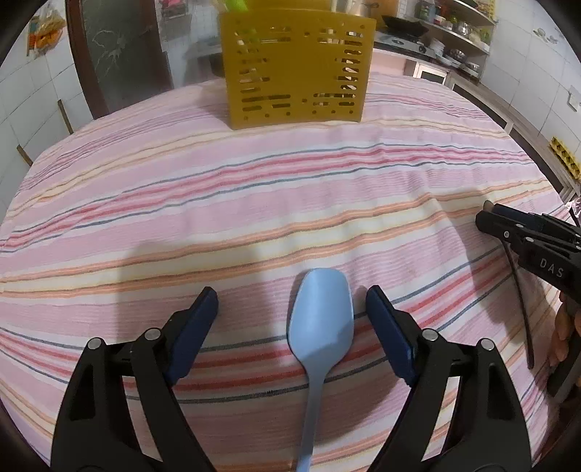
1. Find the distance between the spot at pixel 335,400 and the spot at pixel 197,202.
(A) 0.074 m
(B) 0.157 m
B
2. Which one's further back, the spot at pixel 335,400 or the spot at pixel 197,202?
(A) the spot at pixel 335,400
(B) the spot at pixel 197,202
B
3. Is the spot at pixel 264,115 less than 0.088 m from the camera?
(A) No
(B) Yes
A
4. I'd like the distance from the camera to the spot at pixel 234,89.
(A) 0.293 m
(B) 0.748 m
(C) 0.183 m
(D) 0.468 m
C
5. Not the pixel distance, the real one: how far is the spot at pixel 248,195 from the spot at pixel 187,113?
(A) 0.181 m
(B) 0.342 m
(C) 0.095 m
A
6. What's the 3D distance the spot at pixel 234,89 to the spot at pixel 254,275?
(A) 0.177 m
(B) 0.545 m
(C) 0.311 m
A
